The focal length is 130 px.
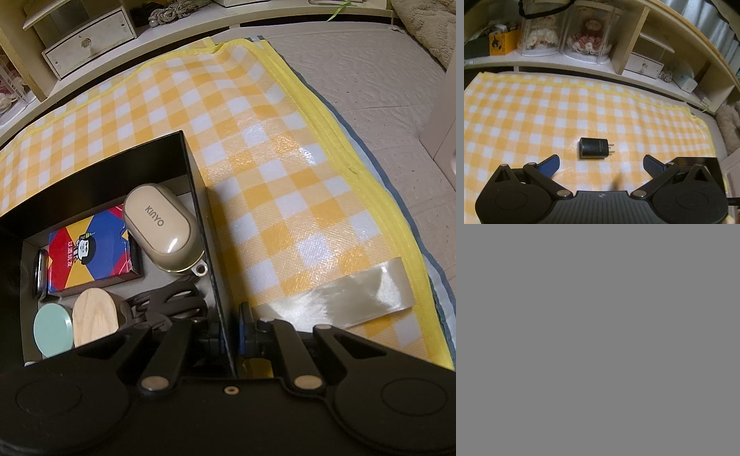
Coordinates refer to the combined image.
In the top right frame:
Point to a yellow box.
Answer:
(499, 42)

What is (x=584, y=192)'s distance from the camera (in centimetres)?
6.2

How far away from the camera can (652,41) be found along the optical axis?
326mm

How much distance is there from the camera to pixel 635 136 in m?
0.256

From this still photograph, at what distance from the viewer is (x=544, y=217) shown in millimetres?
40

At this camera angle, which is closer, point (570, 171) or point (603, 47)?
point (570, 171)

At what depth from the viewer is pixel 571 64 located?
1.170ft

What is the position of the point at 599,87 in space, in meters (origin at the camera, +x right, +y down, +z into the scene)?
(-0.003, -0.091, 0.299)

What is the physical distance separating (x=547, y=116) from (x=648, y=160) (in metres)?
0.180

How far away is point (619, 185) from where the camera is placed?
0.631 feet

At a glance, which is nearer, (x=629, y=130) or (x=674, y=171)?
(x=674, y=171)

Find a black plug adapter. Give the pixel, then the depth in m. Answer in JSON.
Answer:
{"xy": [593, 147], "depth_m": 0.196}

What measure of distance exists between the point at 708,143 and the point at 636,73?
14.79 inches

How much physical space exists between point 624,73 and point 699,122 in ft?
1.084

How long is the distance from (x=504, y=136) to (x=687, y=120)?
48.1 cm

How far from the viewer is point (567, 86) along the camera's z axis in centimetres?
26.8

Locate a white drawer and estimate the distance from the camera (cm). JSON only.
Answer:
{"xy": [643, 66], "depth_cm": 42.6}

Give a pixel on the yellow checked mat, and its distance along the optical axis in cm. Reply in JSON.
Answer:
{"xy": [550, 112], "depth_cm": 22.5}

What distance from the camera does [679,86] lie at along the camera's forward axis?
53.6 centimetres

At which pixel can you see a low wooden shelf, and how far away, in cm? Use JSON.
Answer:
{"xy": [636, 34], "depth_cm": 28.5}

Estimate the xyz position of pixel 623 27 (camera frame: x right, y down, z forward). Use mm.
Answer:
(76, -332, 340)
